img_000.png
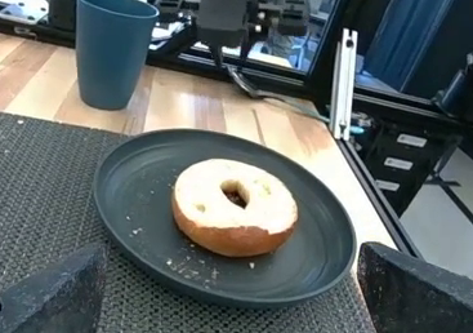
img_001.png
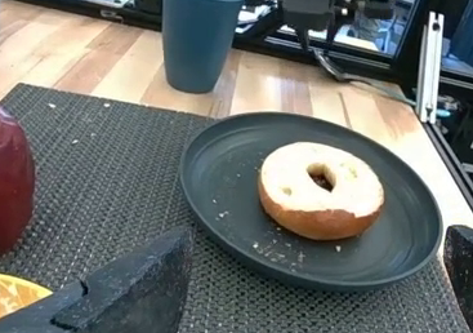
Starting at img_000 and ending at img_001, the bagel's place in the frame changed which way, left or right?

right

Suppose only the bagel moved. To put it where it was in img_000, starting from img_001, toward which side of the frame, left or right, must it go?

left

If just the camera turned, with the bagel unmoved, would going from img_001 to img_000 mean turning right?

yes

